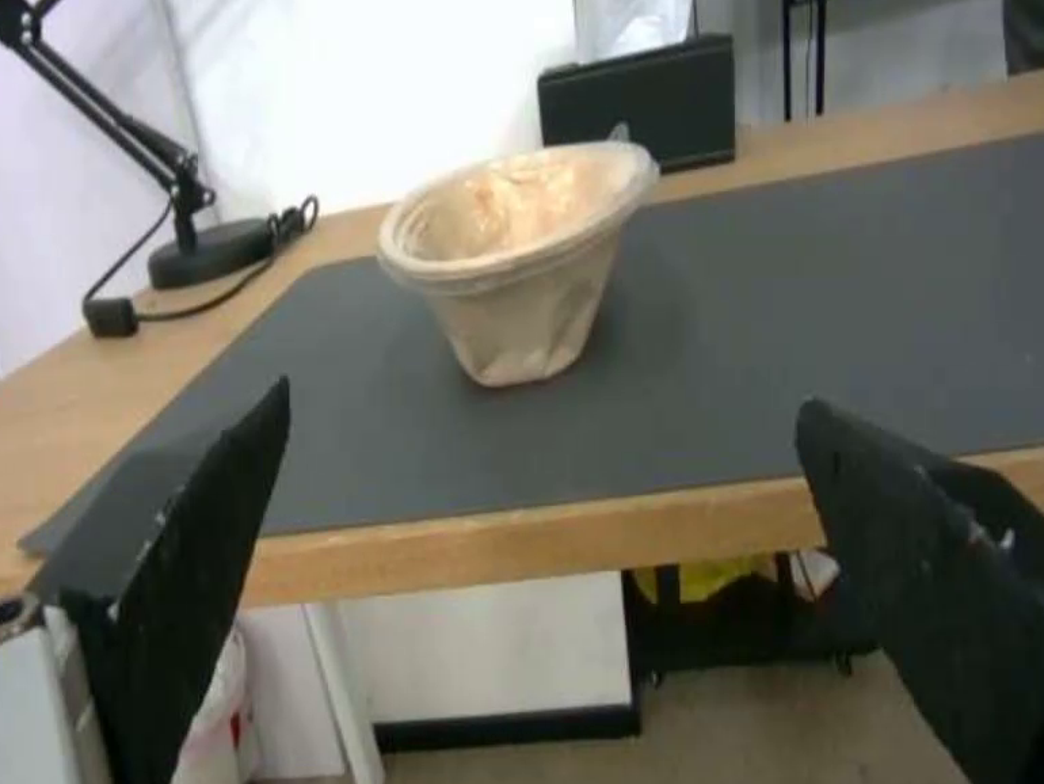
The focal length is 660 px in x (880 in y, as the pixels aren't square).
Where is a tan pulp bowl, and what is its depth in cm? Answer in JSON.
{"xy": [498, 295], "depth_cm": 30.0}
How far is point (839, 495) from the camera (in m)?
0.110
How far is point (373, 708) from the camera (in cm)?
124.7
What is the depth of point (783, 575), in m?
1.267
